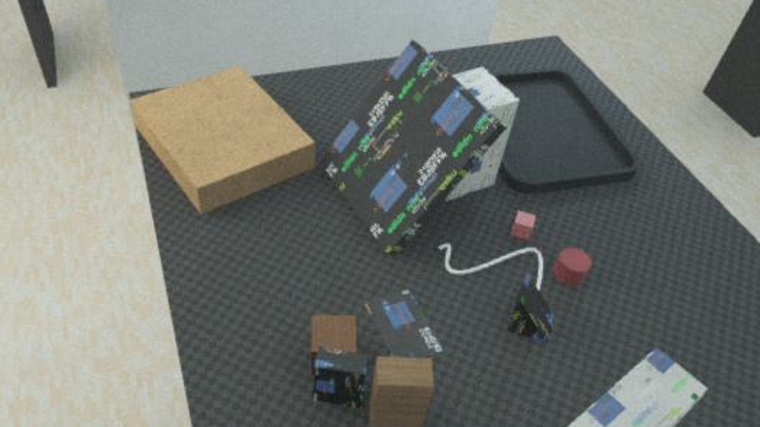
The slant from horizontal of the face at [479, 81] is 0 deg.
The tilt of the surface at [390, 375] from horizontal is 0 deg.
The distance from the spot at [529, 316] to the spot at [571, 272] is 100mm.
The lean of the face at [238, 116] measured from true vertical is 90 deg.
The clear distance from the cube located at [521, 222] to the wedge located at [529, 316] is 102mm.
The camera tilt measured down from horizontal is 45 deg.
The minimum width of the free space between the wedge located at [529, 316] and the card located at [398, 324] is 77mm.
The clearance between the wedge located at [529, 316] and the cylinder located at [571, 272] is 52mm.
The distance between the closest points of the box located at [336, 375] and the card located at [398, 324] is 44mm.
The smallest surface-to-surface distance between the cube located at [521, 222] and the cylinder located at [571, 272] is 46mm.
